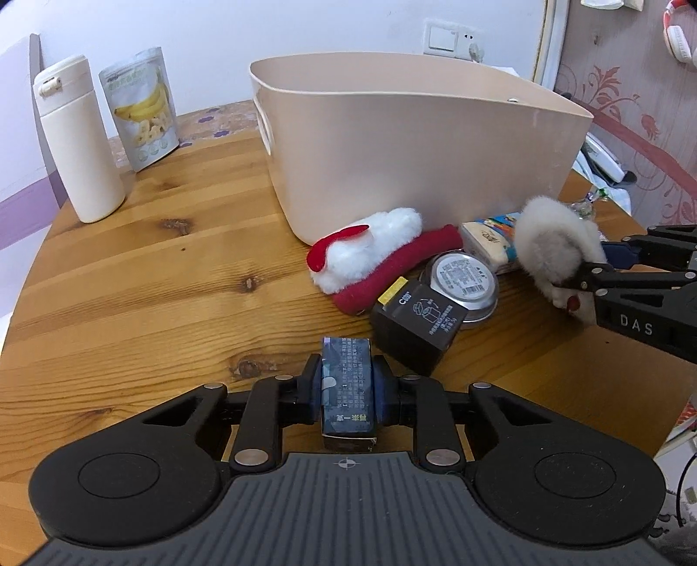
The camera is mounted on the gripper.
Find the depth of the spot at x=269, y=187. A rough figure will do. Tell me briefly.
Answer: From the viewpoint of this photo, the spot at x=269, y=187 is 0.30 metres away.
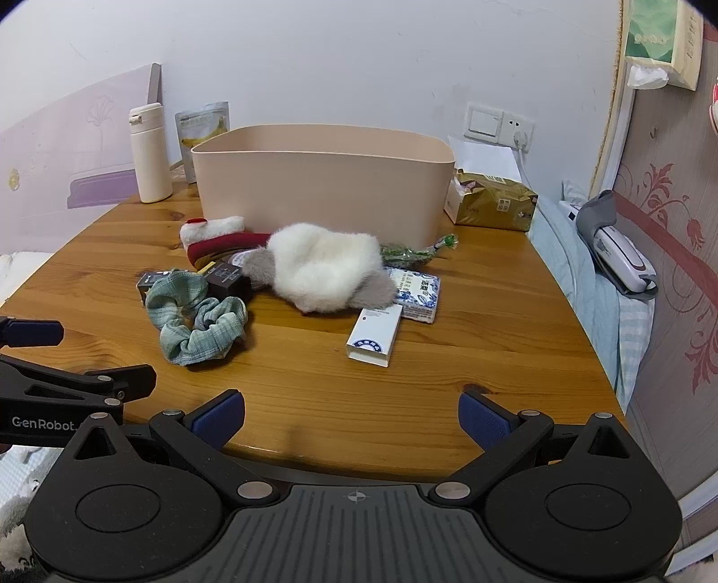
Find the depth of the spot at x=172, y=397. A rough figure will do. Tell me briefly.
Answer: From the viewpoint of this photo, the spot at x=172, y=397 is 0.21 metres away.
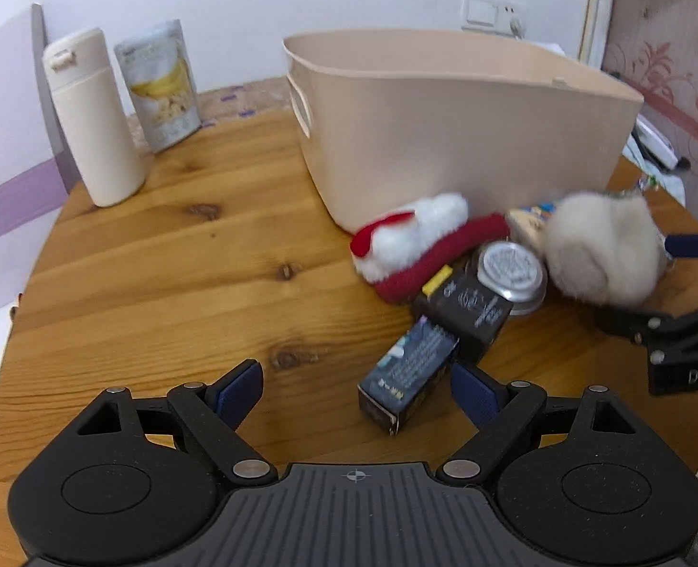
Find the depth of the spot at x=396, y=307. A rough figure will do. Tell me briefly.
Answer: From the viewpoint of this photo, the spot at x=396, y=307 is 0.20 metres away.
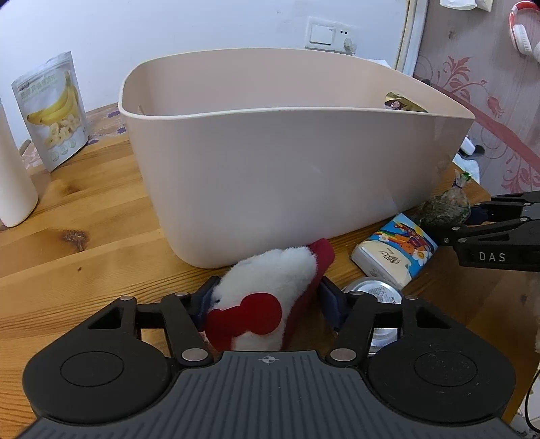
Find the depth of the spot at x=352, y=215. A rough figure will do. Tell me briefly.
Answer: From the viewpoint of this photo, the spot at x=352, y=215 is 0.17 metres away.
